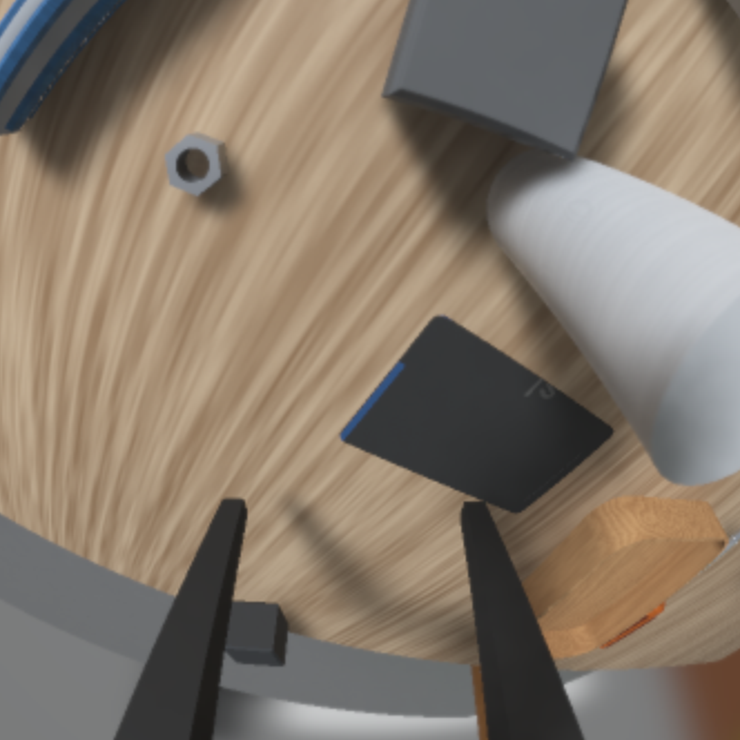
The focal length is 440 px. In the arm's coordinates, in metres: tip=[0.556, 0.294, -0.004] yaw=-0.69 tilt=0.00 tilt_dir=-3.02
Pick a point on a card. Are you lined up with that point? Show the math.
Card: pixel (475, 420)
Going straight down, the gripper lands at: (354, 455)
Offset right in the picture ≈ 0.039 m
Offset up in the picture ≈ 0.017 m
Picture right, in the arm's axes = (cos(yaw), sin(yaw)) = (cos(-0.69), sin(-0.69)) = (0.771, -0.637)
Picture up, in the arm's axes = (-sin(yaw), cos(yaw)) = (0.637, 0.771)
Move = offset right * picture right + offset up * picture up = 0.039 * (0.771, -0.637) + 0.017 * (0.637, 0.771) = (0.041, -0.012) m
Goal = tip + move = (0.556, 0.294) + (0.041, -0.012) = (0.597, 0.282) m
Length of the move = sqrt(0.041^2 + (-0.012)^2) = 0.043 m
Lined up (within 0.02 m)? 0.043 >= 0.02, so no
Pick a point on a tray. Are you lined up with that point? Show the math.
Tray: pixel (622, 576)
Going straight down, the gripper lands at: (354, 455)
Offset right in the picture ≈ 0.158 m
Offset up in the picture ≈ -0.105 m
Picture right, in the arm's axes = (cos(yaw), sin(yaw)) = (cos(-0.69), sin(-0.69)) = (0.771, -0.637)
Picture up, in the arm's axes = (-sin(yaw), cos(yaw)) = (0.637, 0.771)
Move = offset right * picture right + offset up * picture up = 0.158 * (0.771, -0.637) + (-0.105) * (0.637, 0.771) = (0.055, -0.182) m
Goal = tip + move = (0.556, 0.294) + (0.055, -0.182) = (0.611, 0.112) m
Length of the move = sqrt(0.055^2 + (-0.182)^2) = 0.190 m
Lined up (within 0.02 m)? 0.190 >= 0.02, so no
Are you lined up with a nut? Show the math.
Nut: pixel (181, 163)
Going straight down, the gripper lands at: (354, 455)
Offset right in the picture ≈ -0.041 m
Offset up in the picture ≈ 0.096 m
Picture right, in the arm's axes = (cos(yaw), sin(yaw)) = (cos(-0.69), sin(-0.69)) = (0.771, -0.637)
Picture up, in the arm's axes = (-sin(yaw), cos(yaw)) = (0.637, 0.771)
Move = offset right * picture right + offset up * picture up = -0.041 * (0.771, -0.637) + 0.096 * (0.637, 0.771) = (0.030, 0.100) m
Goal = tip + move = (0.556, 0.294) + (0.030, 0.100) = (0.586, 0.394) m
Length of the move = sqrt(0.030^2 + 0.100^2) = 0.104 m
Lined up (within 0.02 m)? 0.104 >= 0.02, so no
